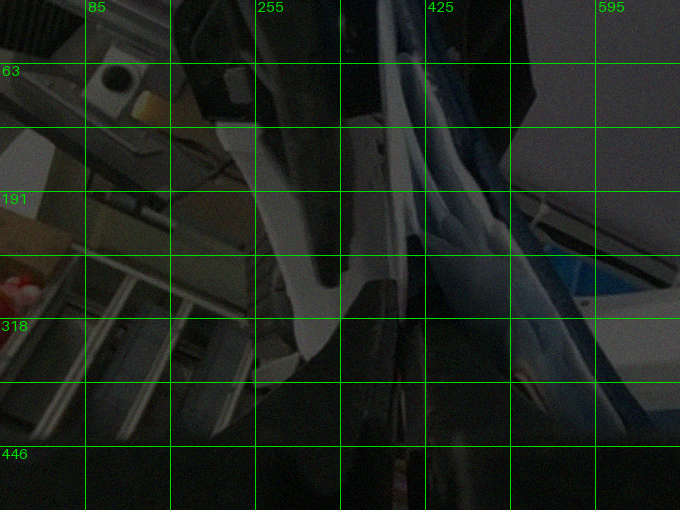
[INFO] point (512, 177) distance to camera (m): 0.7
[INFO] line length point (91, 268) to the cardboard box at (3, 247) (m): 0.4
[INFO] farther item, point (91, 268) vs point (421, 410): point (91, 268)
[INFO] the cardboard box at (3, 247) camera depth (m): 4.1
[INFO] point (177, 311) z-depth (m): 4.4
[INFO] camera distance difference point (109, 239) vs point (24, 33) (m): 0.7
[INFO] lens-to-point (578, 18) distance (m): 0.6
